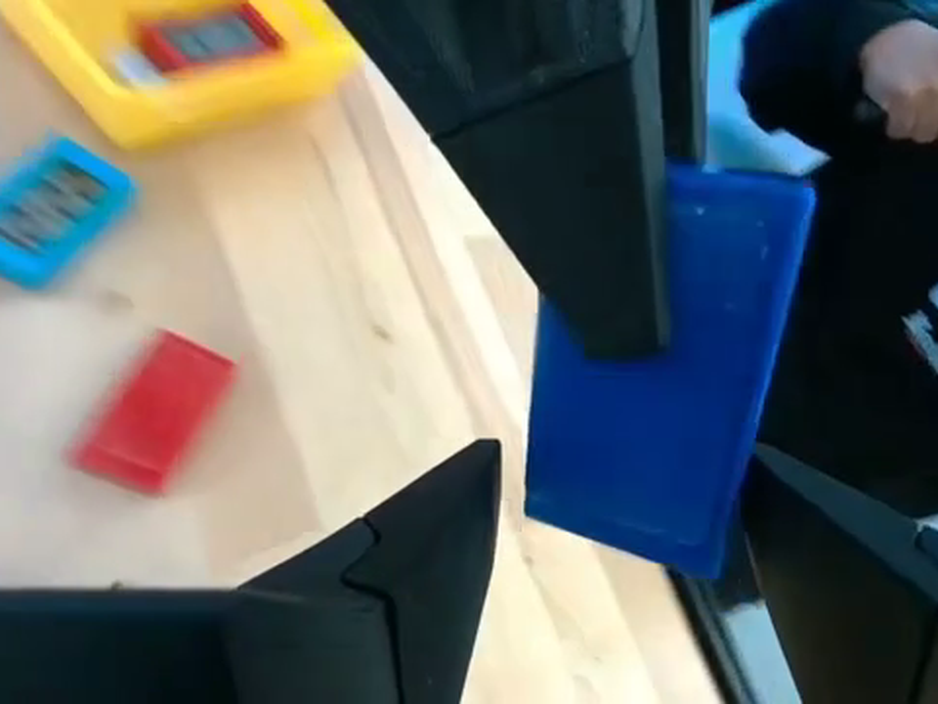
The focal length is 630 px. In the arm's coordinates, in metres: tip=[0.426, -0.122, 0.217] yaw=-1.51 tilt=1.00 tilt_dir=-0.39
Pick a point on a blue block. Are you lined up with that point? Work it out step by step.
Blue block: pixel (34, 221)
Spot straight below the gripper: (617, 469)
Error right in the image ~ -0.136 m
Error up in the image ~ 0.136 m
Image right, in the arm's axes = (cos(yaw), sin(yaw)) = (cos(-1.51), sin(-1.51)) = (0.061, -0.998)
Image up, in the arm's axes = (-sin(yaw), cos(yaw)) = (0.998, 0.061)
Move = error right * image right + error up * image up = -0.136 * (0.061, -0.998) + 0.136 * (0.998, 0.061) = (0.127, 0.144) m
New position = tip + move = (0.426, -0.122) + (0.127, 0.144) = (0.553, 0.022) m
Length of the move = sqrt(0.127**2 + 0.144**2) = 0.192 m
Lined up (within 0.02 m)? 0.192 >= 0.02, so no
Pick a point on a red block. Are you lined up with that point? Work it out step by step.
Red block: pixel (165, 401)
Spot straight below the gripper: (617, 469)
Error right in the image ~ -0.072 m
Error up in the image ~ 0.072 m
Image right, in the arm's axes = (cos(yaw), sin(yaw)) = (cos(-1.51), sin(-1.51)) = (0.061, -0.998)
Image up, in the arm's axes = (-sin(yaw), cos(yaw)) = (0.998, 0.061)
Move = error right * image right + error up * image up = -0.072 * (0.061, -0.998) + 0.072 * (0.998, 0.061) = (0.067, 0.076) m
New position = tip + move = (0.426, -0.122) + (0.067, 0.076) = (0.493, -0.046) m
Length of the move = sqrt(0.067**2 + 0.076**2) = 0.101 m
Lined up (within 0.02 m)? 0.101 >= 0.02, so no
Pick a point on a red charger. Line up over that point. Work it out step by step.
Red charger: pixel (229, 36)
Spot straight below the gripper: (617, 469)
Error right in the image ~ -0.095 m
Error up in the image ~ 0.260 m
Image right, in the arm's axes = (cos(yaw), sin(yaw)) = (cos(-1.51), sin(-1.51)) = (0.061, -0.998)
Image up, in the arm's axes = (-sin(yaw), cos(yaw)) = (0.998, 0.061)
Move = error right * image right + error up * image up = -0.095 * (0.061, -0.998) + 0.260 * (0.998, 0.061) = (0.254, 0.111) m
New position = tip + move = (0.426, -0.122) + (0.254, 0.111) = (0.680, -0.011) m
Length of the move = sqrt(0.254**2 + 0.111**2) = 0.277 m
Lined up before the move (within 0.02 m)? 0.277 >= 0.02, so no
